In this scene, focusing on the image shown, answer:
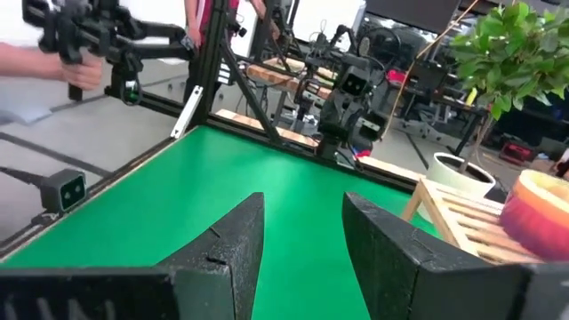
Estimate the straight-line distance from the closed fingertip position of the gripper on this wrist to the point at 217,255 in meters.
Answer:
0.05

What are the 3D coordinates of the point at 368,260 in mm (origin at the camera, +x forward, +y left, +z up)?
(86, -25, -29)

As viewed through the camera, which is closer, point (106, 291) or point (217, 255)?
point (106, 291)

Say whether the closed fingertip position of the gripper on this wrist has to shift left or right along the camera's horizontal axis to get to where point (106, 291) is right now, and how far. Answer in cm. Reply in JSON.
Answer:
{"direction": "left", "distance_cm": 3.2}

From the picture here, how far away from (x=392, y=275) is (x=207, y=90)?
761mm

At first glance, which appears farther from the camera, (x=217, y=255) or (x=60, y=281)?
(x=217, y=255)

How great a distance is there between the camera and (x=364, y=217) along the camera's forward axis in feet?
0.28

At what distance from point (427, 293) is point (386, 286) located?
0.057 ft

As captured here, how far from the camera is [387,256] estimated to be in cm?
7.4

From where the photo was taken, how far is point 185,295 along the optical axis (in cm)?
3.6

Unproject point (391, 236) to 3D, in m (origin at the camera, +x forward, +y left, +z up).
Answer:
(0.073, -0.027, -0.019)

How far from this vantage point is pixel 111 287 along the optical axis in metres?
0.03

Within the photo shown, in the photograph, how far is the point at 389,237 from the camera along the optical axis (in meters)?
0.07

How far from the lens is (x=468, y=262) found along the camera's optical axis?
6.1 cm

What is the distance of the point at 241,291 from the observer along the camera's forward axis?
67mm

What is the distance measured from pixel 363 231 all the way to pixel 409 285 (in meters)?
0.02

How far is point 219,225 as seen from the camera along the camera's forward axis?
0.249 feet

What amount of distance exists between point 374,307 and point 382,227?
0.02m

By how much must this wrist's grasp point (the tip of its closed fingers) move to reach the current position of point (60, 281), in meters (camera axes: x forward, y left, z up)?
(-0.075, 0.037, 0.004)

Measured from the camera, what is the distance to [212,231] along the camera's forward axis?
0.07 metres

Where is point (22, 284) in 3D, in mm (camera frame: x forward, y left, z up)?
(34, 31, -14)
